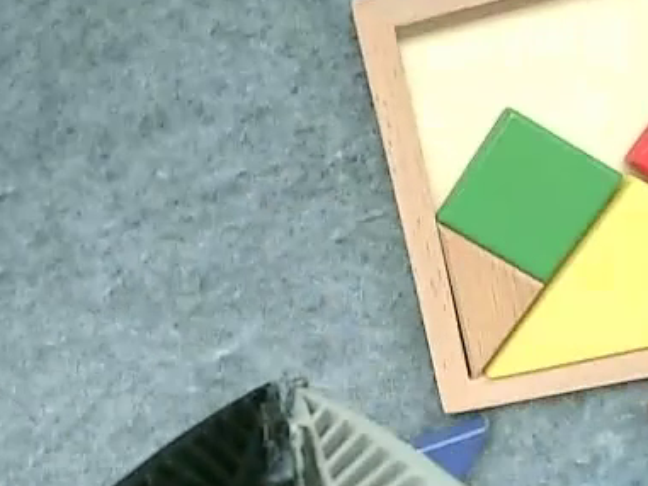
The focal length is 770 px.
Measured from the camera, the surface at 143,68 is 21.4 centimeters away.
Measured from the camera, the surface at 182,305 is 23.1 centimeters away.
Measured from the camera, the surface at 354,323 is 22.9 centimeters away.
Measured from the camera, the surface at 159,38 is 21.1 centimeters away.
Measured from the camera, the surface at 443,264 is 21.5 centimeters away.
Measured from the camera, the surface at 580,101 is 20.8 centimeters away.
